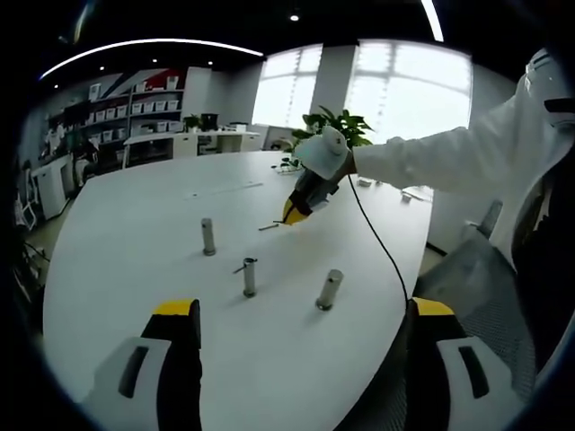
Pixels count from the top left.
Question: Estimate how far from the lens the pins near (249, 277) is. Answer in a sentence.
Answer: The pins near (249, 277) appears at a camera distance of 23.7cm.

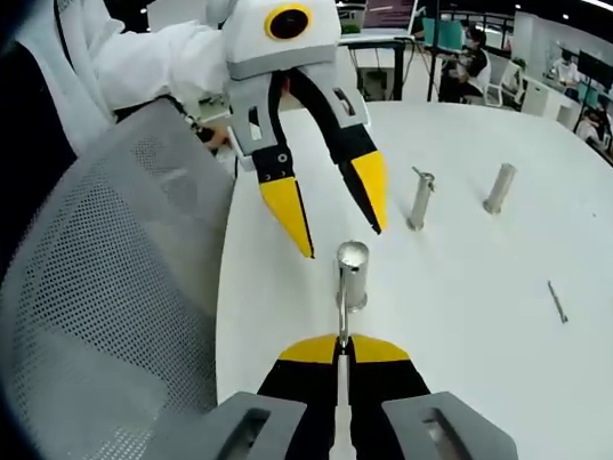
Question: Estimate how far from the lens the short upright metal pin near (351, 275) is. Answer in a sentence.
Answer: The short upright metal pin near (351, 275) appears at a camera distance of 14.7cm.

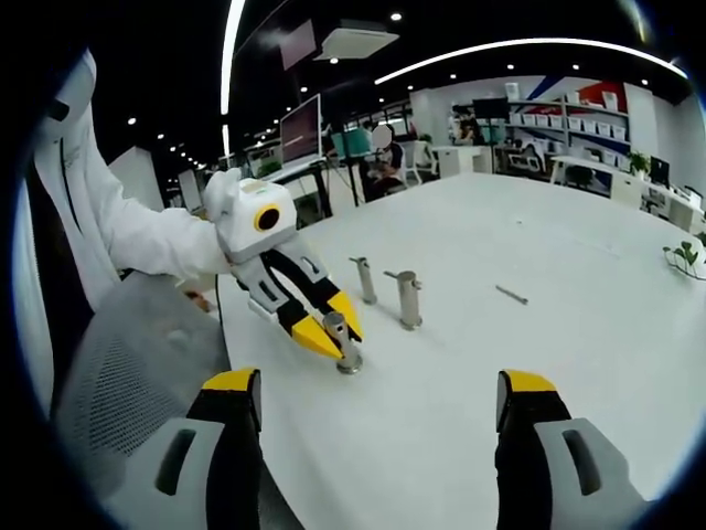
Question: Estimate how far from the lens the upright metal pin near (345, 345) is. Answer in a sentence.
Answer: The upright metal pin near (345, 345) appears at a camera distance of 20.3cm.

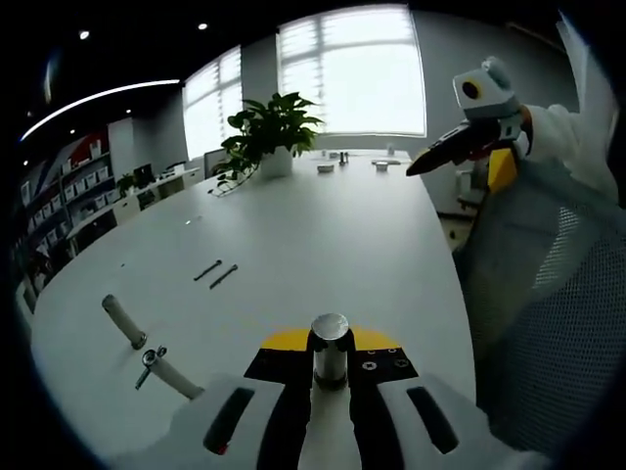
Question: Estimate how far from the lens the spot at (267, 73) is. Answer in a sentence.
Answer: The spot at (267, 73) appears at a camera distance of 205.4cm.

